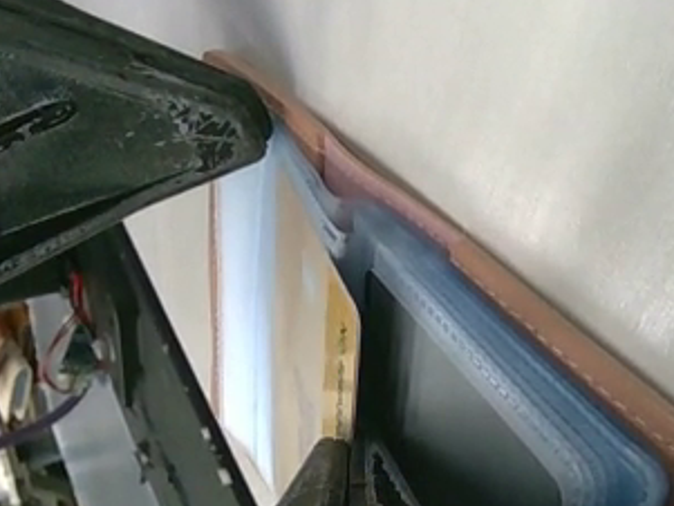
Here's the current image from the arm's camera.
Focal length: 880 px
Seen from the camera, the spot at pixel (384, 348) lies at a depth of 14.0 centimeters.
Measured in 3D, the distance from the spot at pixel (117, 495) to the spot at pixel (95, 343) is 21.2 centimeters.
The distance between the lens and the spot at pixel (621, 316) is 10.0 centimeters.
Measured point to point, the spot at pixel (384, 348) and the spot at pixel (621, 316) are 4.8 centimeters apart.
The z-distance from the camera to the spot at pixel (186, 296) is 29.6 centimeters.
Going straight from the spot at pixel (366, 325) to the spot at pixel (186, 296) covers 16.2 centimeters.
Measured from the camera, the closer of the spot at pixel (95, 343) and the spot at pixel (366, 325) is the spot at pixel (366, 325).
